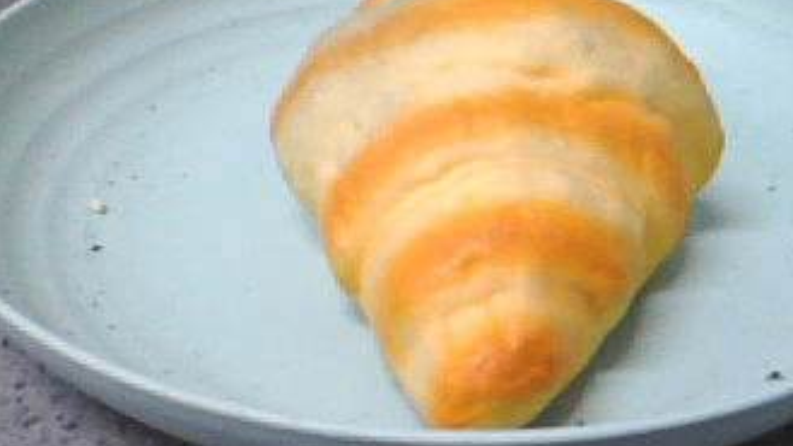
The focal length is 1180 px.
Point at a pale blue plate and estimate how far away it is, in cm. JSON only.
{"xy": [83, 235], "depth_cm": 23.3}
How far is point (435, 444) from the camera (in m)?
0.159
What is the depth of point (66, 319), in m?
0.211
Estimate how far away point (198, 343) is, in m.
0.211
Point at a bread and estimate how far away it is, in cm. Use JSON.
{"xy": [500, 165], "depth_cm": 19.3}
